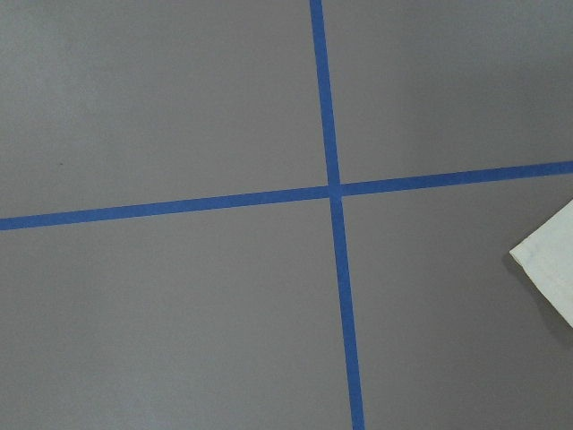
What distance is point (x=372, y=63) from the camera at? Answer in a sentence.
It's about 338 mm away.
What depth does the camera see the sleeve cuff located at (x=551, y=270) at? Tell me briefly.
Roughly 326 mm from the viewpoint.
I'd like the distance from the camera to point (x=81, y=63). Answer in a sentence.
It's 349 mm away.
